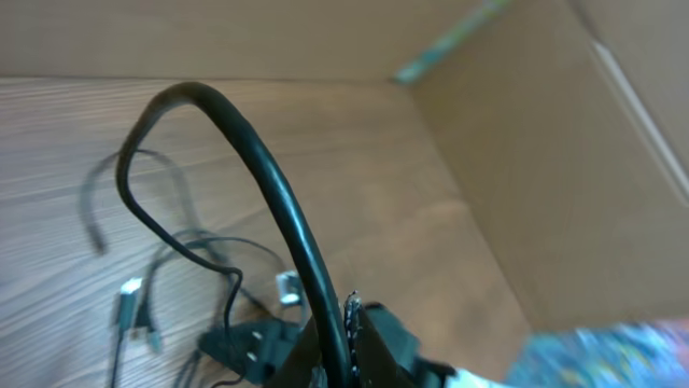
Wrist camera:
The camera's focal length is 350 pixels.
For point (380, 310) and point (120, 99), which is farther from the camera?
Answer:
Seen from the camera, of point (380, 310) and point (120, 99) the further one is point (120, 99).
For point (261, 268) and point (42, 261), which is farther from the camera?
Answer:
Seen from the camera, of point (261, 268) and point (42, 261) the further one is point (261, 268).
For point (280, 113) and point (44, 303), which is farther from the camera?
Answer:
Seen from the camera, of point (280, 113) and point (44, 303) the further one is point (280, 113).
